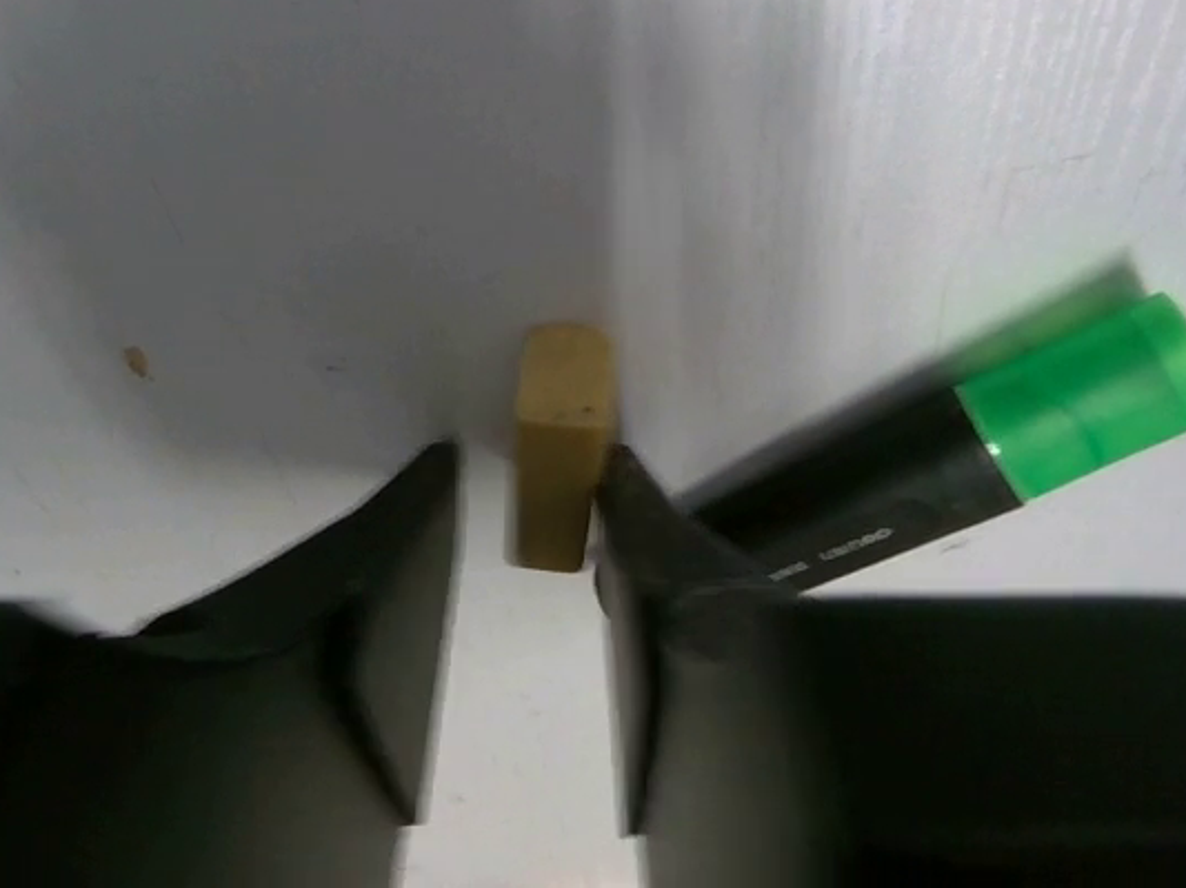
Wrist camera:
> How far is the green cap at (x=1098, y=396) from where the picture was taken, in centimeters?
Its depth is about 13.1 cm.
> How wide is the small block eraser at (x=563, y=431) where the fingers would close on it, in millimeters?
About 13 mm, judging by the image.
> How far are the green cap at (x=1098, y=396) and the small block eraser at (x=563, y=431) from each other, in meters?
Straight line: 0.082 m.
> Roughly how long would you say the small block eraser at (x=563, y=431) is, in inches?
Looks like 1.6 in.
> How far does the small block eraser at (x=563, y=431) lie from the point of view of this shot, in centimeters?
Close to 12.0 cm.
